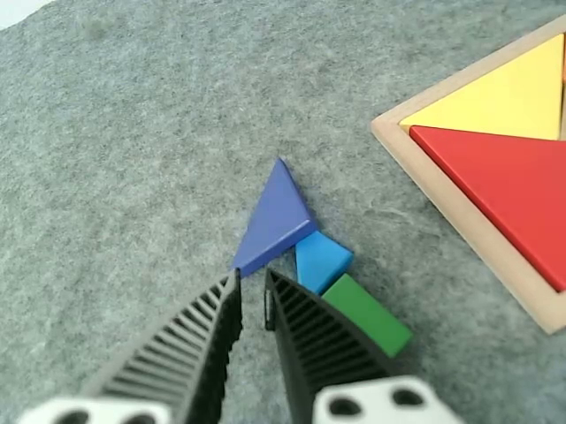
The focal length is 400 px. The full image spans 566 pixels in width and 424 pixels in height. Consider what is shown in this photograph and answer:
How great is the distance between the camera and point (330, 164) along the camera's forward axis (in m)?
0.210

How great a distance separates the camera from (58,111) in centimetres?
28.7

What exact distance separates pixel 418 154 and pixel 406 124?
0.019 meters

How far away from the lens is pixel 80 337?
194 millimetres

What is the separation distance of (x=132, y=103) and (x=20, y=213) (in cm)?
9.8

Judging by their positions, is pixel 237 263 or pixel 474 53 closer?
pixel 237 263

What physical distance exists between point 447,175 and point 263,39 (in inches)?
6.19

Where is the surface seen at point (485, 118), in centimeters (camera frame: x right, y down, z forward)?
(10.0, -4.7, 19.7)

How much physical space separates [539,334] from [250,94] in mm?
194

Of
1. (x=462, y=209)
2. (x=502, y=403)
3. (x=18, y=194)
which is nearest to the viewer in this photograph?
(x=502, y=403)

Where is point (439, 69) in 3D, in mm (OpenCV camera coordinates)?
(88, -81, 224)

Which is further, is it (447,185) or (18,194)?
(18,194)

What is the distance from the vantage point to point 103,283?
8.12 inches

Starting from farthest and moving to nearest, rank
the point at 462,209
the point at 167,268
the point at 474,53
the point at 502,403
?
the point at 474,53 > the point at 167,268 > the point at 462,209 > the point at 502,403

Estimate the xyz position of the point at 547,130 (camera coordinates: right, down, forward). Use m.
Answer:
(0.124, -0.039, 0.187)

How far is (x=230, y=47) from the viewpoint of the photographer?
27.6cm

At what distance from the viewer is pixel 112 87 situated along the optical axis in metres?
0.286

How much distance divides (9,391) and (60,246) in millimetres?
76

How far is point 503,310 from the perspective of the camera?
157 mm

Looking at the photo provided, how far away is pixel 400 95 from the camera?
0.724ft

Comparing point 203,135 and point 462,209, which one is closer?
point 462,209

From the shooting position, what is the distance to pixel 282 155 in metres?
0.220

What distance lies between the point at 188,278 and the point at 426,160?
13.0cm
